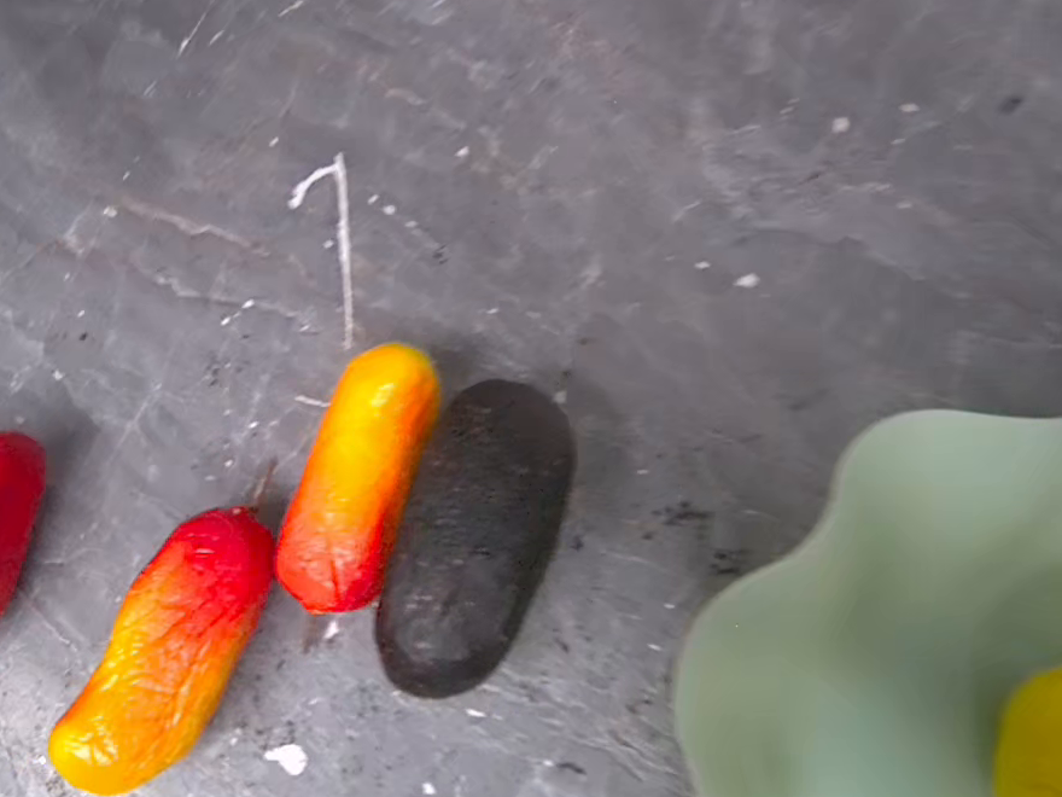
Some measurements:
(1) What gripper opening do I need for the black oval fruit?
Solution: 4.3 centimetres.
(2) how far is the fruit bowl at x=1011, y=545 from the black oval fruit at x=497, y=465 in real life
Solution: 15.3 centimetres.
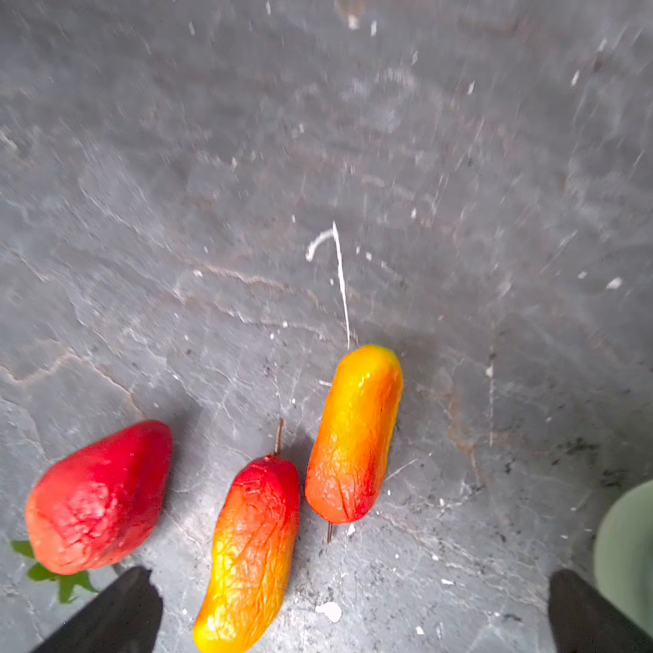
(3) What gripper opening do I need for the long red-and-yellow fruit at x=359, y=415?
Solution: 3.3 centimetres.
(4) how far is the red strawberry at x=96, y=498 from the long red-and-yellow fruit at x=359, y=415 in real life
Solution: 12.6 centimetres.
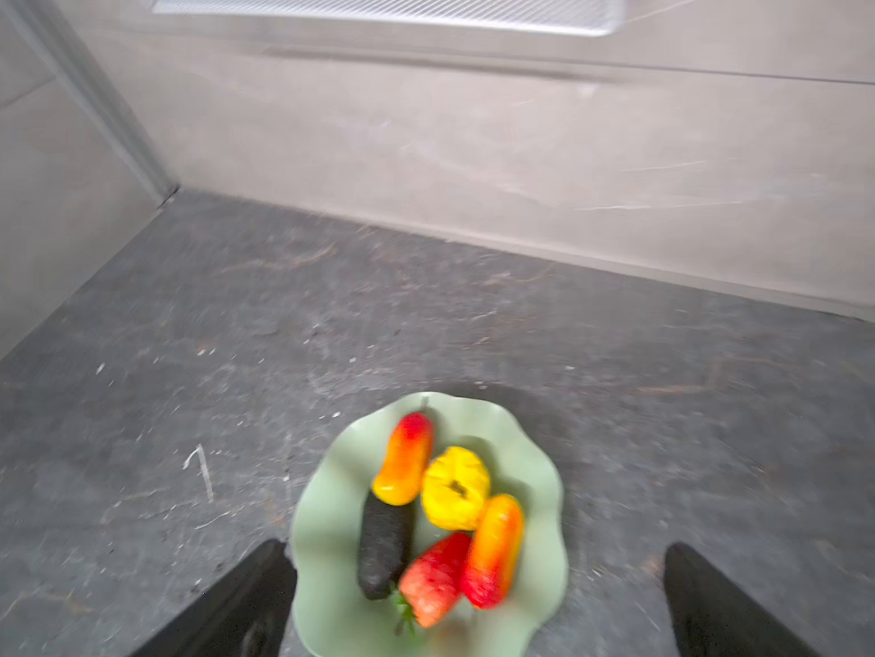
(5) how far is the red strawberry at x=430, y=594 from the black oval fruit at x=385, y=521 in real life
Solution: 6.8 centimetres.
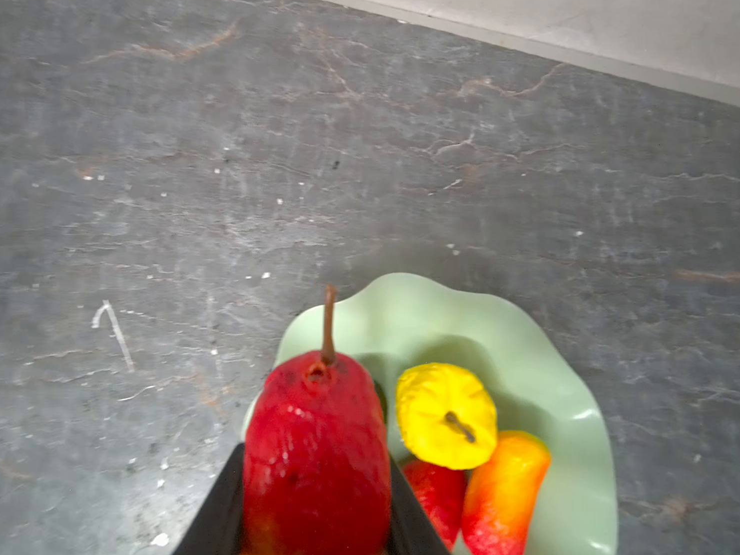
(6) how far is the knobbly yellow fruit at x=443, y=402 from the fruit bowl at x=407, y=323 in real life
Solution: 5.7 centimetres.
